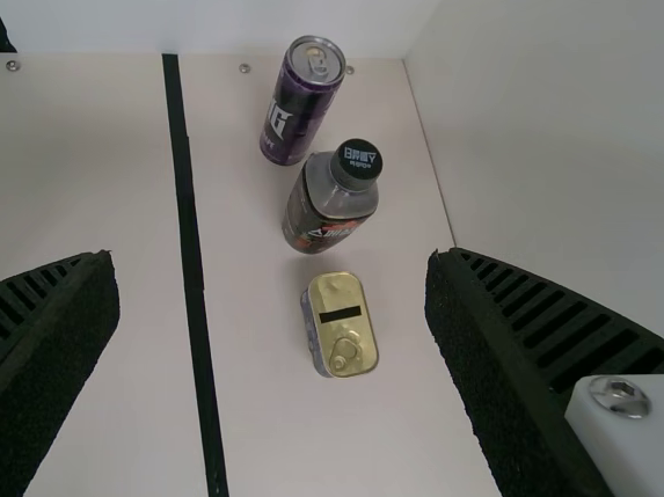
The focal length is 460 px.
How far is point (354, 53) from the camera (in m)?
0.610
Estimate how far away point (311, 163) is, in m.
0.402
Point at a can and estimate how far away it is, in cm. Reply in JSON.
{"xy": [312, 68], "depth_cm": 40.1}
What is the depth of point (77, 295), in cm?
8.7
